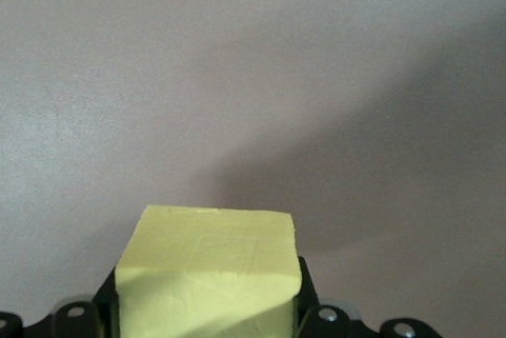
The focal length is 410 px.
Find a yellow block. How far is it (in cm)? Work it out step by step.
Position in the image: (207, 277)
Edge pixels: (117, 293), (293, 297)
Size in pixels = sqrt((293 - 117)**2 + (297 - 293)**2) = 176 px
Real size ~ 5.6 cm
Depth = focal length * real size / size in pixels = 410 * 5.6 / 176 = 13.0 cm
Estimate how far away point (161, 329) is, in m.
0.13
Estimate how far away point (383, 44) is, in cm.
23.7
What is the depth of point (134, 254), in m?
0.13
